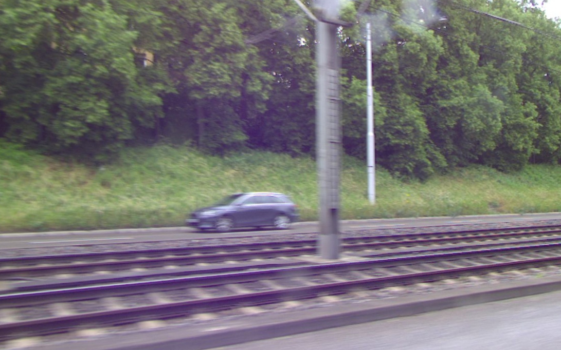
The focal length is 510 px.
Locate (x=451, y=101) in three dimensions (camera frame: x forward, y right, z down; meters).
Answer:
(36.66, 12.13, -5.03)

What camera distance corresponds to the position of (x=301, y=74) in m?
30.4

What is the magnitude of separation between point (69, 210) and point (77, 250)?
8899 millimetres

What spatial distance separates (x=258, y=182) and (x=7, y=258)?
17525 mm

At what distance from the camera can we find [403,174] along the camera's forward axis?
114ft

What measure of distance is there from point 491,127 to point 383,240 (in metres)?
27.2

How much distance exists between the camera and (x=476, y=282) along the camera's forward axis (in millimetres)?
7408

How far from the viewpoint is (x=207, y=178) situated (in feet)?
79.9

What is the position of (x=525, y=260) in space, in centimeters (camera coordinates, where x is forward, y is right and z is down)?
(1038, 489, 164)

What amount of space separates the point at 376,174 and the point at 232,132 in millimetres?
10404

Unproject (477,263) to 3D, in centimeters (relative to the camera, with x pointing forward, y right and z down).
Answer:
(1086, 412, 178)

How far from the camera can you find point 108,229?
18.6 meters

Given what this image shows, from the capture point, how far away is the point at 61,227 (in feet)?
58.6

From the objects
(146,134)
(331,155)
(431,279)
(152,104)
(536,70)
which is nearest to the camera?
(431,279)

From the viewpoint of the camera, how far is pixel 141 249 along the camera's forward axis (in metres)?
10.9

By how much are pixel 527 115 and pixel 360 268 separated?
37.6 metres

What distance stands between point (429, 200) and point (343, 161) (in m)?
5.72

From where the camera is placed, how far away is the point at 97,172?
2159 cm

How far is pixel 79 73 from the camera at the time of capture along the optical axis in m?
21.1

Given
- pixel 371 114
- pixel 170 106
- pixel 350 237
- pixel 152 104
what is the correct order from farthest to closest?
pixel 170 106
pixel 371 114
pixel 152 104
pixel 350 237

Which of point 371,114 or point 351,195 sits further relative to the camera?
point 371,114

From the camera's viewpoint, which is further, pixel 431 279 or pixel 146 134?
pixel 146 134

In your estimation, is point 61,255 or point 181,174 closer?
point 61,255
